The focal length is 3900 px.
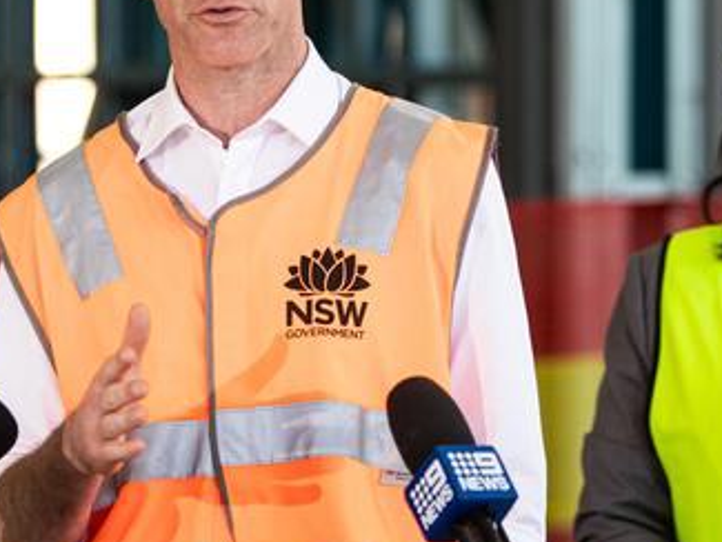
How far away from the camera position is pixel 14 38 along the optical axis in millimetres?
15880

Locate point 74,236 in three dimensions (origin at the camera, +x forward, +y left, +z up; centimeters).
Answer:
(466, 34, 4)

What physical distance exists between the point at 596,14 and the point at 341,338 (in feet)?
22.3

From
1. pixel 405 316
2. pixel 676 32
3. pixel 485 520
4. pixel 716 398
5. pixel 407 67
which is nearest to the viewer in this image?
pixel 485 520

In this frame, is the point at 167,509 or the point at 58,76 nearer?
the point at 167,509

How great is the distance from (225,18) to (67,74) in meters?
11.6

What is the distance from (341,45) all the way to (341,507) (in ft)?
37.5

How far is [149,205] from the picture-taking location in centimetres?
465

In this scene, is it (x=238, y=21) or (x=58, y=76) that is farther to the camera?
(x=58, y=76)

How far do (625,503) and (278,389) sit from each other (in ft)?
5.94

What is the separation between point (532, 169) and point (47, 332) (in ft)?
21.9

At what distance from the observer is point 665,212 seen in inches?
393

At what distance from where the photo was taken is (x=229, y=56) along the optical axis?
14.9 ft

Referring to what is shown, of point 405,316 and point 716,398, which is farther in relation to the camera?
point 716,398

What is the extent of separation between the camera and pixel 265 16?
4.54m

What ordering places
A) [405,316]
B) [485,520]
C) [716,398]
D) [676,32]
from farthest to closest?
[676,32], [716,398], [405,316], [485,520]

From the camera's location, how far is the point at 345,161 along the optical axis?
464 cm

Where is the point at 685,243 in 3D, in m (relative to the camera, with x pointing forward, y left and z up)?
(6.39, -0.53, 0.05)

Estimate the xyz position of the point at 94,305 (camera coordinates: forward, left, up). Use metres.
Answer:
(4.58, 0.31, -0.04)

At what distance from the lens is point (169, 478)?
4499 millimetres

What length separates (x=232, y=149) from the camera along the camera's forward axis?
15.2 ft

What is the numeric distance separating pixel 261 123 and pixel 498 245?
0.32 meters

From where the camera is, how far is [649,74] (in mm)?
11415
